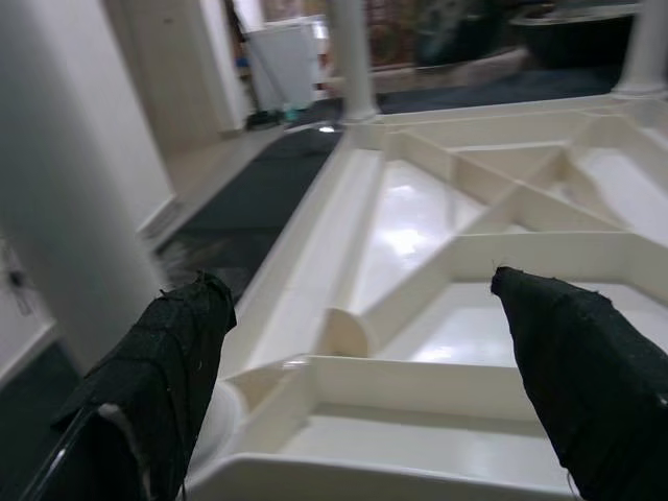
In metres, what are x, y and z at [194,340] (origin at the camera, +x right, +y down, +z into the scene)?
(-0.027, 0.017, 0.080)

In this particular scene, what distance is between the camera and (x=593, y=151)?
398mm

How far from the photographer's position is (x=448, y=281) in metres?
0.265

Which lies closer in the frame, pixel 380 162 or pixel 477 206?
pixel 477 206

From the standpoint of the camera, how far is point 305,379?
19.3 cm

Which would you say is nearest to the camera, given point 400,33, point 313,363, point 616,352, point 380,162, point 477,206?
point 616,352

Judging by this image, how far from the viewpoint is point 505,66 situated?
3.400 ft

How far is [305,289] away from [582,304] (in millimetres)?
217

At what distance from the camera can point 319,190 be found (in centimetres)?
39.1

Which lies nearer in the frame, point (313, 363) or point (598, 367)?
point (598, 367)

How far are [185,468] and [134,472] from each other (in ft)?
0.054

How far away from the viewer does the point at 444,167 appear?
404 mm

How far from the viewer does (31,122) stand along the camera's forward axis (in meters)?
0.119

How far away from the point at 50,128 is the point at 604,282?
278 mm

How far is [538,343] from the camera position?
85 millimetres

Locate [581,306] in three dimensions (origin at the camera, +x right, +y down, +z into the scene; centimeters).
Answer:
(4.4, 1.0, 7.4)

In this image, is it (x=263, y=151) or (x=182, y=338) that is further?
(x=263, y=151)

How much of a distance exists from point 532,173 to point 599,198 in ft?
0.172

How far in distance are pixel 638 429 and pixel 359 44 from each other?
52.2cm

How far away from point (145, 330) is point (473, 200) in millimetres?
327

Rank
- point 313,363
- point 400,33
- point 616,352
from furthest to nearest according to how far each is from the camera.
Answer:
point 400,33 > point 313,363 > point 616,352

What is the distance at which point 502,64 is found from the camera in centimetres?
103.3

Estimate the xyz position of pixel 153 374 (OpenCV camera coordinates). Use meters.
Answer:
(-0.028, 0.019, 0.065)
